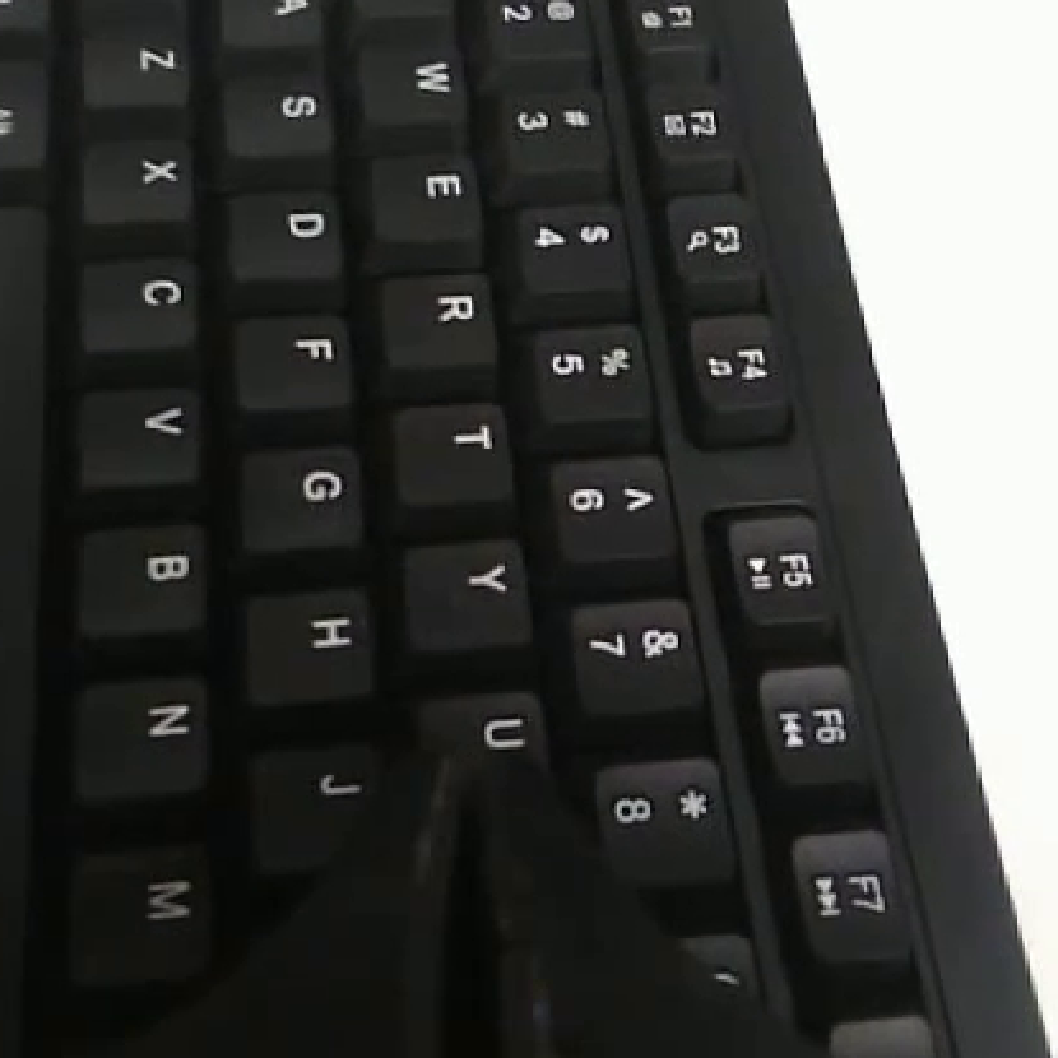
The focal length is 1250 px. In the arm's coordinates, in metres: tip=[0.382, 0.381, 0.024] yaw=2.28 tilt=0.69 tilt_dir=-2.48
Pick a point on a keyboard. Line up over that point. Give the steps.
Keyboard: pixel (289, 393)
Spot straight below the gripper: (453, 922)
Gap right in the image ≈ -0.022 m
Gap up in the image ≈ 0.064 m
Image right, in the arm's axes = (cos(yaw), sin(yaw)) = (cos(2.28), sin(2.28)) = (-0.651, 0.759)
Image up, in the arm's axes = (-sin(yaw), cos(yaw)) = (-0.759, -0.651)
Move = gap right × image right + gap up × image up = -0.022 × (-0.651, 0.759) + 0.064 × (-0.759, -0.651) = (-0.034, -0.058) m
New position = tip + move = (0.382, 0.381) + (-0.034, -0.058) = (0.348, 0.323) m
Length of the move = √((-0.034)² + (-0.058)²) = 0.067 m
Lined up before the move (within 0.02 m)? 0.067 ≥ 0.02, so no
